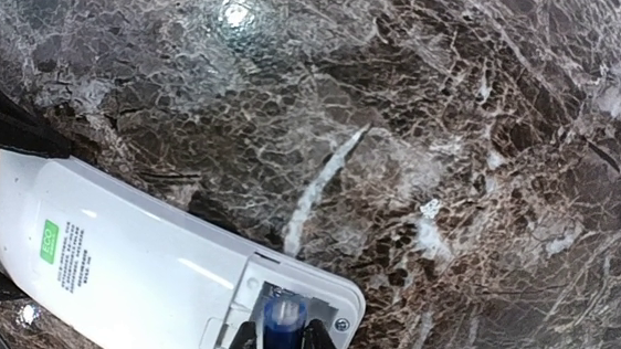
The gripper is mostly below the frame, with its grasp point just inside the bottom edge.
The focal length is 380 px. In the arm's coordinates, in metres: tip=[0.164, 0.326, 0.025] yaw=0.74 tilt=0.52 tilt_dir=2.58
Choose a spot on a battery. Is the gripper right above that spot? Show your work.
Battery: at (284, 312)
Where the gripper would land: (290, 313)
Offset right in the picture ≈ 0.002 m
Offset up in the picture ≈ 0.009 m
Picture right, in the arm's axes = (cos(yaw), sin(yaw)) = (cos(0.74), sin(0.74)) = (0.738, 0.674)
Picture up, in the arm's axes = (-sin(yaw), cos(yaw)) = (-0.674, 0.738)
Move = offset right × picture right + offset up × picture up = 0.002 × (0.738, 0.674) + 0.009 × (-0.674, 0.738) = (-0.005, 0.008) m
Goal = tip + move = (0.164, 0.326) + (-0.005, 0.008) = (0.159, 0.334) m
Distance to move = √((-0.005)² + 0.008²) = 0.009 m
Lined up (within 0.02 m)? 0.009 < 0.02, so yes
